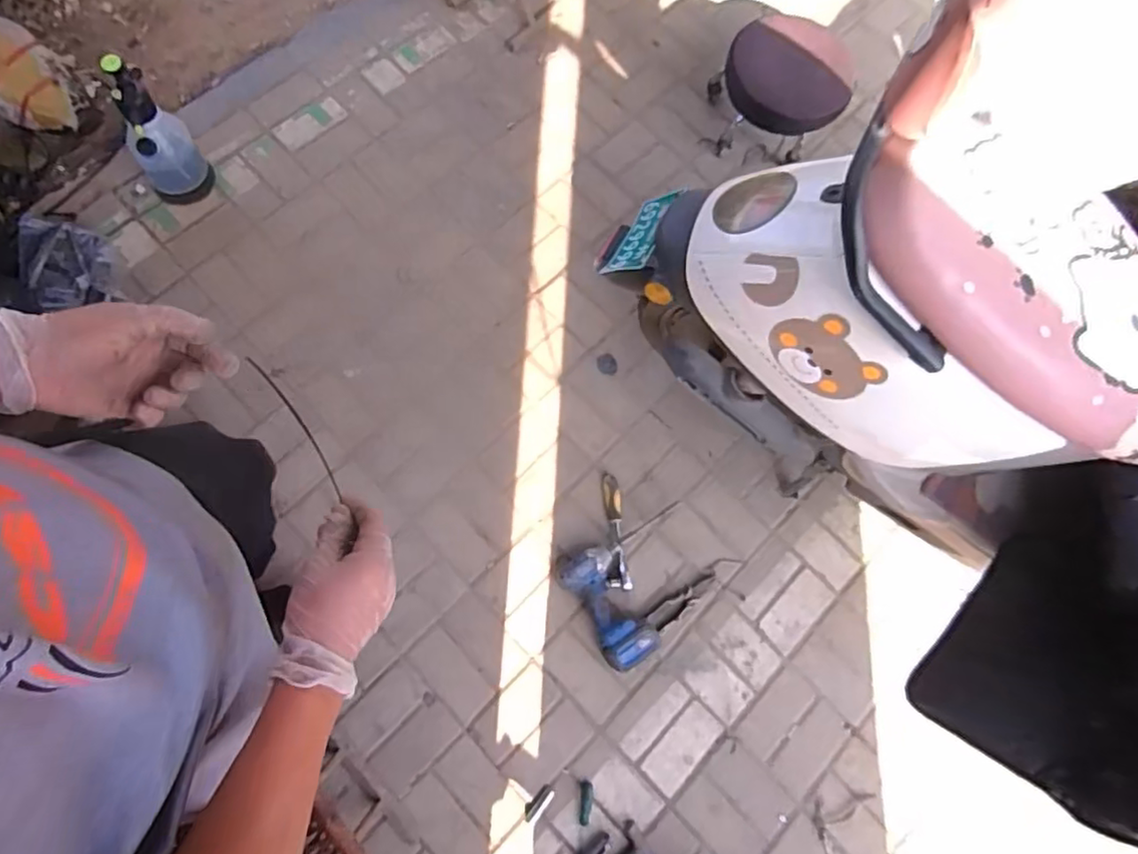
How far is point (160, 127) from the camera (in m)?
1.292
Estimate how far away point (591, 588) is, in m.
1.257
